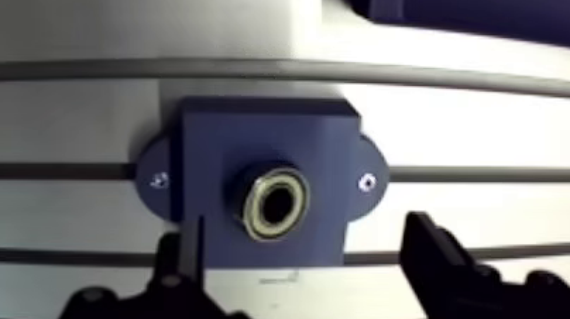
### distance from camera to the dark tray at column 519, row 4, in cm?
It's roughly 23.6 cm from the lens.

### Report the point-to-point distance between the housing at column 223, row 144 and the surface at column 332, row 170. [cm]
Approximately 4.9 cm.

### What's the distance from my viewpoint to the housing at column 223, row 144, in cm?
Maybe 22.4 cm.

